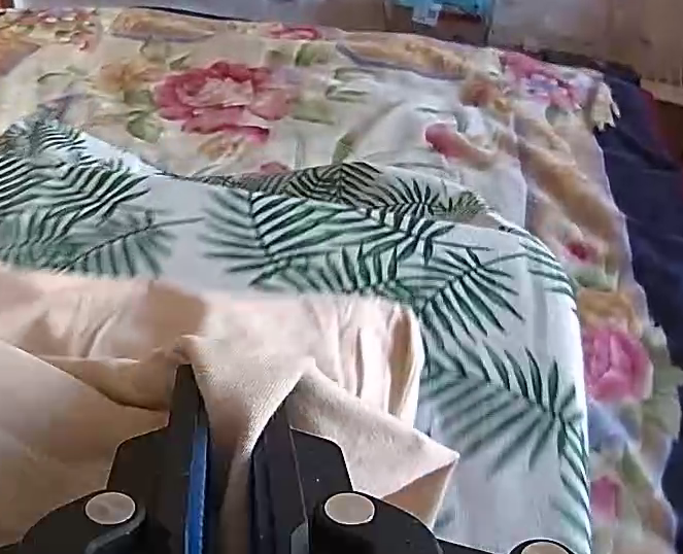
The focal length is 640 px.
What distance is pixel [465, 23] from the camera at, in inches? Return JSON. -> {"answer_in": 68.2}
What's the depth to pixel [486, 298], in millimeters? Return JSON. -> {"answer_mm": 372}
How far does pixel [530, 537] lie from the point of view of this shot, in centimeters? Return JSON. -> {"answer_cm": 26.0}
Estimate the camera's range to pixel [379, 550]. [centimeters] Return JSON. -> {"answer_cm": 7.4}
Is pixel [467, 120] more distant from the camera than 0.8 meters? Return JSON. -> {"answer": true}
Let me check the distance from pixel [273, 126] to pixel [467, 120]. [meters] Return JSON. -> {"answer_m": 0.343}
